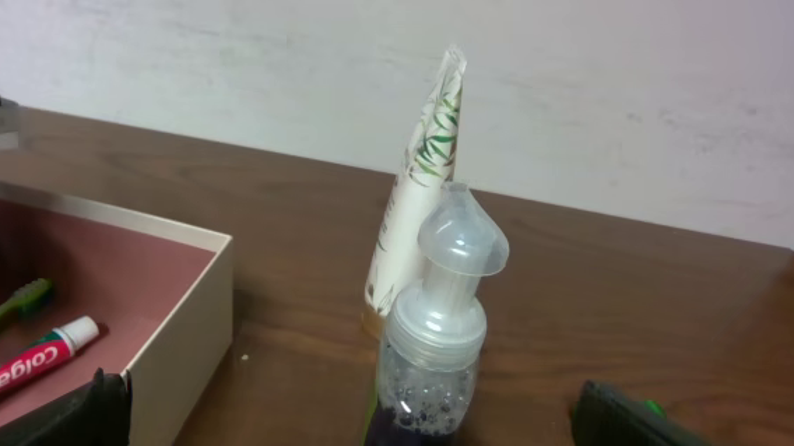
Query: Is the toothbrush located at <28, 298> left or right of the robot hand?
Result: left
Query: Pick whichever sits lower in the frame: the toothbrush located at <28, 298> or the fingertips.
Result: the fingertips
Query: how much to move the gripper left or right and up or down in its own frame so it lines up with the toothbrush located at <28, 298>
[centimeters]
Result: left 21.7 and down 8.5
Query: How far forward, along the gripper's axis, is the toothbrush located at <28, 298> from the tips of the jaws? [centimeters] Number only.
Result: 18.8
